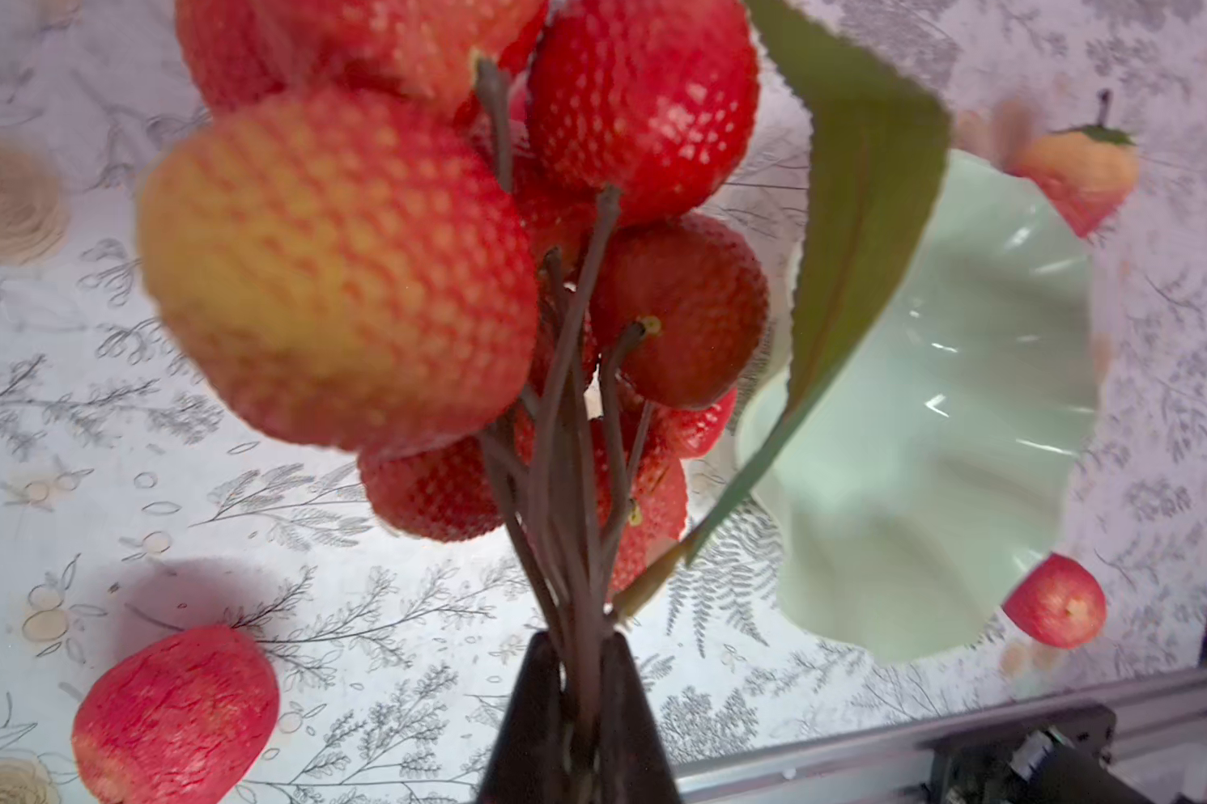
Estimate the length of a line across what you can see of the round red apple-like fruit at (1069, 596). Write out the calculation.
Actual size ≈ 5.1 cm
Edges: (1033, 638), (1090, 573)
Size in the image = sqrt((1090 - 1033)^2 + (638 - 573)^2) = 86 px
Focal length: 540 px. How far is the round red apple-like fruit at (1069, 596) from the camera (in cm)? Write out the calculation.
Distance = focal length * actual size / size in the image = 540 * 5.1 / 86 = 32.0 cm
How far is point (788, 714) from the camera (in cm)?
31.6
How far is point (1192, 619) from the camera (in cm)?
47.4
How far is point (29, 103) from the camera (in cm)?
16.9
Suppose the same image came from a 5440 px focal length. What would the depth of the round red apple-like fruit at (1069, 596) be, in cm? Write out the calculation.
Distance = focal length * actual size / size in the image = 5440 * 5.1 / 86 = 322.6 cm
